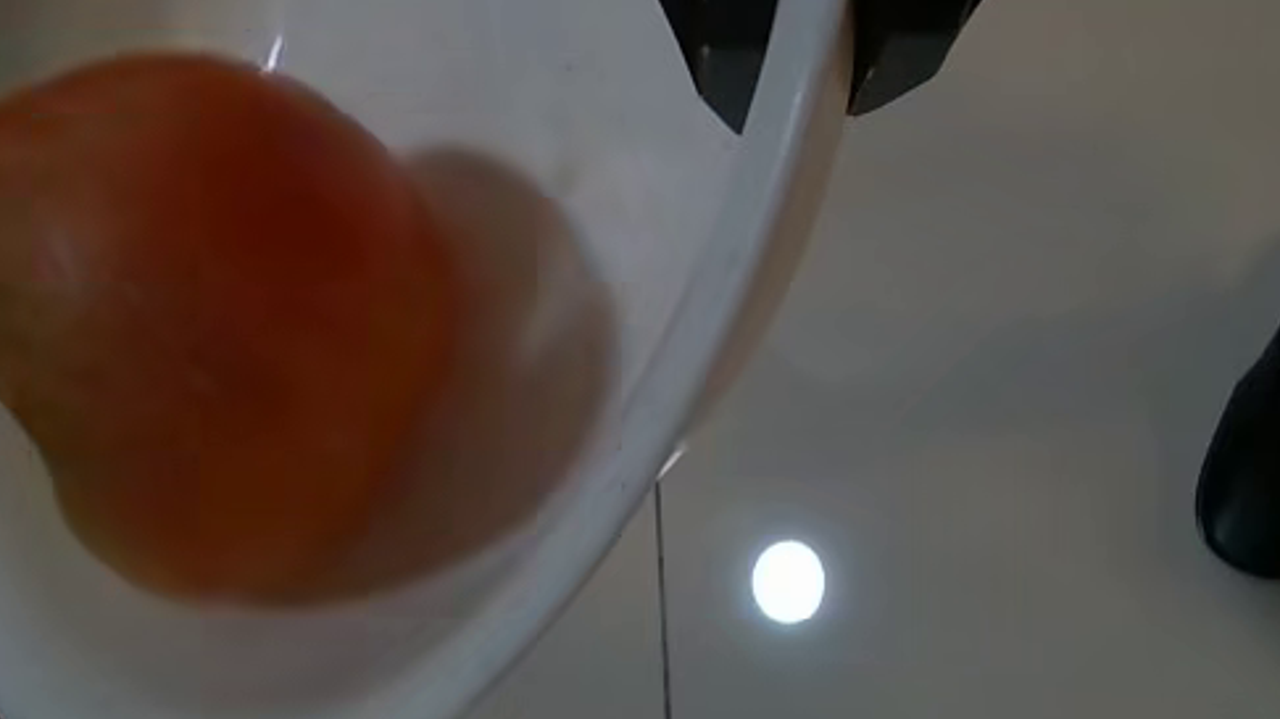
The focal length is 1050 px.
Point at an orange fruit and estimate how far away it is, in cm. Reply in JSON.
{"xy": [177, 319], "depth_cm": 11.0}
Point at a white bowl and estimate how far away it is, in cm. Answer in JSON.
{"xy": [651, 449], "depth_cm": 7.2}
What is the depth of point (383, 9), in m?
0.154
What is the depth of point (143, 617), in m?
0.126
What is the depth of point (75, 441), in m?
0.111
